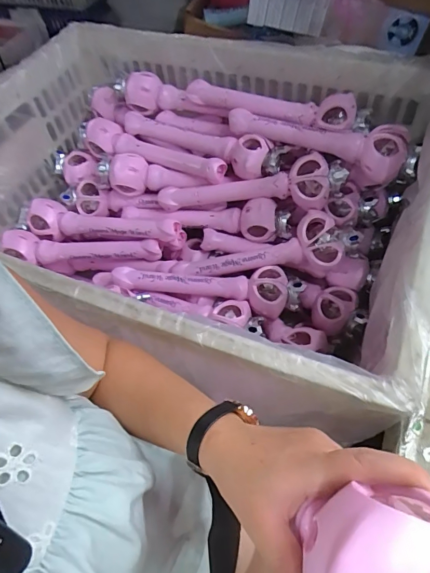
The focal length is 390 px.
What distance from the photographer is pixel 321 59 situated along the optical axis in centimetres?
73.3

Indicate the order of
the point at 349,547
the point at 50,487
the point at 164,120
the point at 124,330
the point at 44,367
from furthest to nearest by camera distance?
the point at 164,120
the point at 124,330
the point at 50,487
the point at 44,367
the point at 349,547

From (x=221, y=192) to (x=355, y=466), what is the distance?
631 mm

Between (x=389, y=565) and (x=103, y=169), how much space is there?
2.590ft

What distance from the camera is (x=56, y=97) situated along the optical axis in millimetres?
849

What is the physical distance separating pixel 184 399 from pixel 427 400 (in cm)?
24.4

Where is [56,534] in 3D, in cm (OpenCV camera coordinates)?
(-9.1, 14.3, 22.8)

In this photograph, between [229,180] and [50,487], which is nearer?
[50,487]

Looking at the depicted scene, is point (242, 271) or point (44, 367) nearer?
point (44, 367)

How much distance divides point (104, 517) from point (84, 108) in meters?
0.900

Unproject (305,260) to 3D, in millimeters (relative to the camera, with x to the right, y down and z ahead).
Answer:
(171, -49, 743)

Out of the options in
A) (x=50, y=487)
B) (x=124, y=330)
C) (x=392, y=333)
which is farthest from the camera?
(x=124, y=330)

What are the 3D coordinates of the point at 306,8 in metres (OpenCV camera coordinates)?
(0.174, -0.527, 0.748)

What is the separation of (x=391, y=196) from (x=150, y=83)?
1.814 ft

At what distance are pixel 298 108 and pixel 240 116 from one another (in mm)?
111

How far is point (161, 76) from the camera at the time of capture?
841 mm

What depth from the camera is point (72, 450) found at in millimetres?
249

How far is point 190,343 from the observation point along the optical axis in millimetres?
423

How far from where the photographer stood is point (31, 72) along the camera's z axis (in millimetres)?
781

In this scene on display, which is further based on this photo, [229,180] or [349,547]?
[229,180]

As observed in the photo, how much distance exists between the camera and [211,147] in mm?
802

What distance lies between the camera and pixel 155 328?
0.435 meters

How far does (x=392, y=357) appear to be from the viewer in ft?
1.293
